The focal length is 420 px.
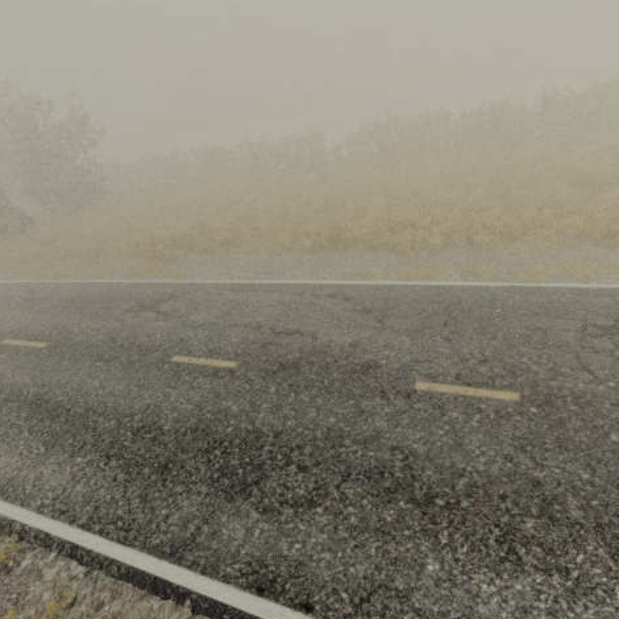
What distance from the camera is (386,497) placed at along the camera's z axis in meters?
4.89

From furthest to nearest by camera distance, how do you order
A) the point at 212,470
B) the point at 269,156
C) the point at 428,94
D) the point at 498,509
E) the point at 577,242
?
the point at 428,94 → the point at 269,156 → the point at 577,242 → the point at 212,470 → the point at 498,509

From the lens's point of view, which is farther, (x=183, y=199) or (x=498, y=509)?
(x=183, y=199)

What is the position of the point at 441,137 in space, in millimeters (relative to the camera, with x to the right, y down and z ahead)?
(6249, -7932, 20317)

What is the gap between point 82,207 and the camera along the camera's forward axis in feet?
84.7

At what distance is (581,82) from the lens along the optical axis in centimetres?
3268

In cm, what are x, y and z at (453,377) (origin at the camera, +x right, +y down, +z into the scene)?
(228, 108, 643)

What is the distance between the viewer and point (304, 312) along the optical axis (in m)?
9.40

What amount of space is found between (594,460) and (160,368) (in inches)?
297

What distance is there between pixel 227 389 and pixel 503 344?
4844 mm

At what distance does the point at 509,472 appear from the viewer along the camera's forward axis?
4769mm

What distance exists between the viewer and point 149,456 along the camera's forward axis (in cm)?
651

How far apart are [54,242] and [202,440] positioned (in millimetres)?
17545

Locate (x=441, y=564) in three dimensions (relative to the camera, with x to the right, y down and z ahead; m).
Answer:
(1.39, 2.67, 4.08)

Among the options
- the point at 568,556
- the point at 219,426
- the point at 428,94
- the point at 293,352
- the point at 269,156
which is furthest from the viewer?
the point at 428,94

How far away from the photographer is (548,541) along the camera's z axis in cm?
399

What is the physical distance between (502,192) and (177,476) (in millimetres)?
12696

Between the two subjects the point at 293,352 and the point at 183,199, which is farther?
the point at 183,199

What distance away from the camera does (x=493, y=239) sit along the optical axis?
1092cm

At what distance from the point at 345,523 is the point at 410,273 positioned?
22.2 ft
